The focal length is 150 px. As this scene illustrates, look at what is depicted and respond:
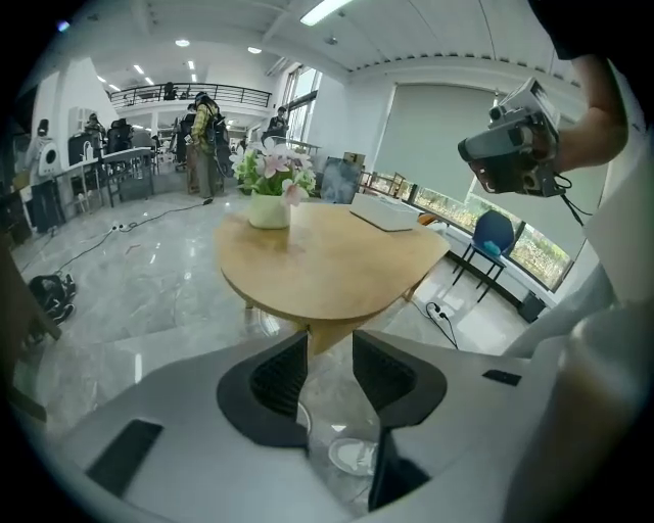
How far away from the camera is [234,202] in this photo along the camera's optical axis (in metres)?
1.837

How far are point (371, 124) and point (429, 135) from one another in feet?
3.583

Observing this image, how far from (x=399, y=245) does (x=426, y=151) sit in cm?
259.3

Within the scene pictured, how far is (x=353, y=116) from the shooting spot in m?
2.532

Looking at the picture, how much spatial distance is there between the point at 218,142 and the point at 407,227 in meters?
2.391

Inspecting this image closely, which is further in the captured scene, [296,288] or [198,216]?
[198,216]

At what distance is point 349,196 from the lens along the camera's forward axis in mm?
2773

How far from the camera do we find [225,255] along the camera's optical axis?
237mm

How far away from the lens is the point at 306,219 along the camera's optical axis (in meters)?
0.460

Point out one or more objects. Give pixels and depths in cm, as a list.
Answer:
- table (328, 267): 28.1 cm

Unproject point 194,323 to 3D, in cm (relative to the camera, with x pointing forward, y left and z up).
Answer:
(51.2, 56.8, -28.6)

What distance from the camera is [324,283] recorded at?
24.0 cm

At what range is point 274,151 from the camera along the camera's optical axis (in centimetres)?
28.3

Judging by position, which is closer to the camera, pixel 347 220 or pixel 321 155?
pixel 347 220

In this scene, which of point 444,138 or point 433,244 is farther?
point 444,138

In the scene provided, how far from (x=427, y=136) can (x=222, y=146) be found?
3038 mm

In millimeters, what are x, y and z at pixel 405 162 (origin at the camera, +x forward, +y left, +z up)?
(2252, -1337, 1615)

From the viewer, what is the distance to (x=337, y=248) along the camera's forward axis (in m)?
0.347
